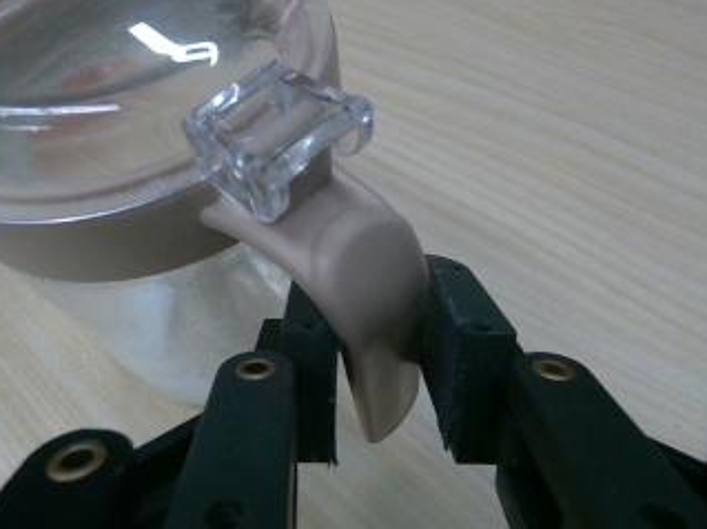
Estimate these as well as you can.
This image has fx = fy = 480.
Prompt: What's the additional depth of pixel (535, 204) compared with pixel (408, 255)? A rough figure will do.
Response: About 95 millimeters.

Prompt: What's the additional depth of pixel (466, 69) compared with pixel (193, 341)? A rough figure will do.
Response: About 87 millimeters.

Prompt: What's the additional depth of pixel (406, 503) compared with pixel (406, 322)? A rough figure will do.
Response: About 39 millimeters.

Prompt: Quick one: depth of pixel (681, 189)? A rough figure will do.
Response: About 182 millimeters.

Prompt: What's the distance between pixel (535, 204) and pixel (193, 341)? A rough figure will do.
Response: About 129 millimeters.

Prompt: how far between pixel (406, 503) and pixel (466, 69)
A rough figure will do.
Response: About 187 millimeters.

